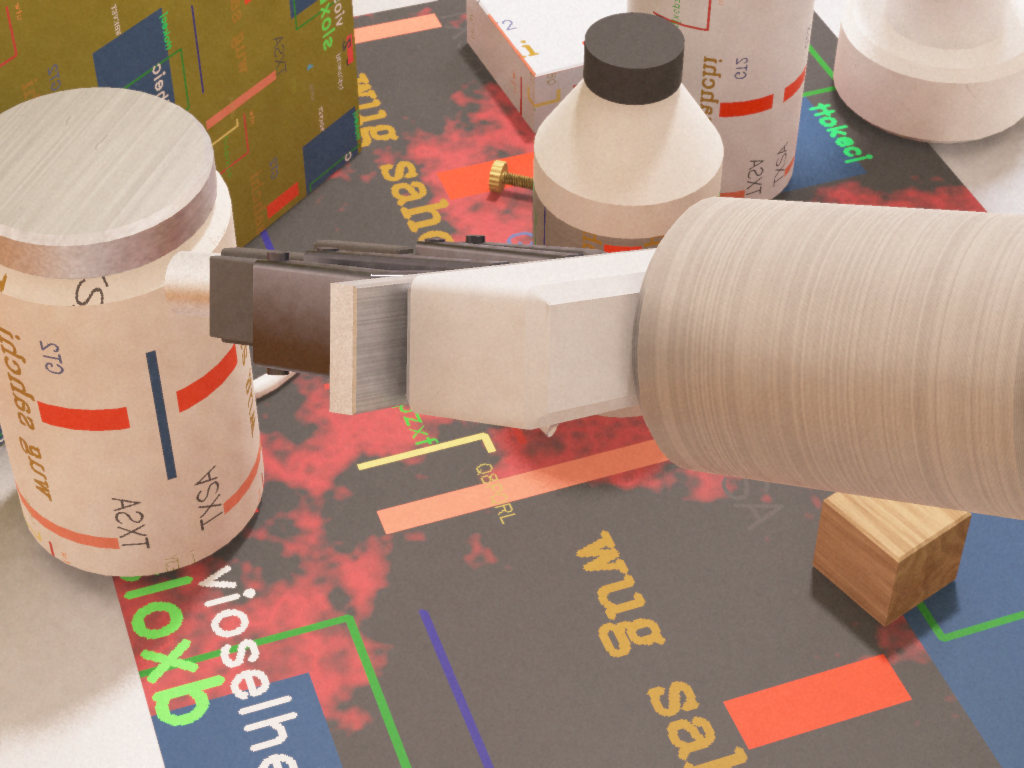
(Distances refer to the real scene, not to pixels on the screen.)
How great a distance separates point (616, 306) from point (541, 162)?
10.23 inches

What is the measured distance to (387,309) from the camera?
337mm

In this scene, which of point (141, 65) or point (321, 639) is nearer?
point (321, 639)

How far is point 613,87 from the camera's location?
1.874 feet

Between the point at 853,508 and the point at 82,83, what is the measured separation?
268 mm

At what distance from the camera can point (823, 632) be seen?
0.578 m

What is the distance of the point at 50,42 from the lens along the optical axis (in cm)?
57.6

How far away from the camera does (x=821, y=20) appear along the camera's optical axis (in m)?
0.816

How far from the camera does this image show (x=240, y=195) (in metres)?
0.691

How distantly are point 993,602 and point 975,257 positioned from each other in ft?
0.964

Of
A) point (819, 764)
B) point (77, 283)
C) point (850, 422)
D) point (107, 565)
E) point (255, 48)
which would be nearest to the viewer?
point (850, 422)

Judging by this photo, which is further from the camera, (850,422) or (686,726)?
(686,726)

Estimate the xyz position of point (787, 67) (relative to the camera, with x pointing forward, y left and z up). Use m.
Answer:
(0.678, -0.097, 0.111)

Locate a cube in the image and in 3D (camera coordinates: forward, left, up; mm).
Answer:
(888, 551), at (560, -109, -49)

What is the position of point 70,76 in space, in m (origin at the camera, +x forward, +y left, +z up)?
(0.589, 0.135, 0.094)

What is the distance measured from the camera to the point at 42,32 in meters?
0.571

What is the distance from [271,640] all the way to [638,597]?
0.111 meters

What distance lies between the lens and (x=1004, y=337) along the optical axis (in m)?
0.305
